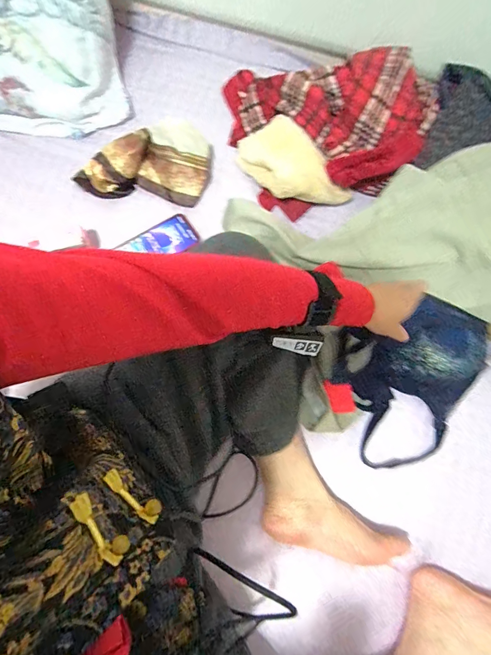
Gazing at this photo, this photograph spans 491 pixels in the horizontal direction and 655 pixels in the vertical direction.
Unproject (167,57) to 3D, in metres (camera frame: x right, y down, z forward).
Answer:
(-0.167, -0.577, 0.749)

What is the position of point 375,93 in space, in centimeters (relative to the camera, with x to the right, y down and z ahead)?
(21.3, -38.4, 57.5)

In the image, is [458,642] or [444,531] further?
[444,531]

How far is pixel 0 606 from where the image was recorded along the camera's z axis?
14.3cm

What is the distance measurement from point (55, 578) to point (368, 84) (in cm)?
71.1

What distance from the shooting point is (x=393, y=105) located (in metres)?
0.584

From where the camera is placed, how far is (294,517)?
50.6 cm

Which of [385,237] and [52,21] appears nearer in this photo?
[385,237]

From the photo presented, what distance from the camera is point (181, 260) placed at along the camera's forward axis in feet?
0.968

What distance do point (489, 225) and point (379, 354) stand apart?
0.247m

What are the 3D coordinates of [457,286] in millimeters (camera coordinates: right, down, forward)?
(330, -64, 547)

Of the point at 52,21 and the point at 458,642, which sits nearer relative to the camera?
the point at 458,642

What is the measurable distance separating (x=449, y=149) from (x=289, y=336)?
0.466 metres

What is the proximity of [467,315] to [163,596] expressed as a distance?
55.5 cm

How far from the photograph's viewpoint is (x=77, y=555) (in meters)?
0.183

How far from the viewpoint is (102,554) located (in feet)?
0.643

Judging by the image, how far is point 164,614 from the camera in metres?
0.340

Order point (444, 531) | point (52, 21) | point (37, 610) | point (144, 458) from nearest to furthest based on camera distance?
point (37, 610), point (144, 458), point (444, 531), point (52, 21)

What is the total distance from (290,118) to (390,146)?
0.188m

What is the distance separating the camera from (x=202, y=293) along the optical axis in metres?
0.313

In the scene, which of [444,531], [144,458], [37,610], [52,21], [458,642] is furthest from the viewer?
[52,21]

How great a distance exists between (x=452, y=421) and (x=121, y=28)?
1012mm

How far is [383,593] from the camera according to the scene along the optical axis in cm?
50.5
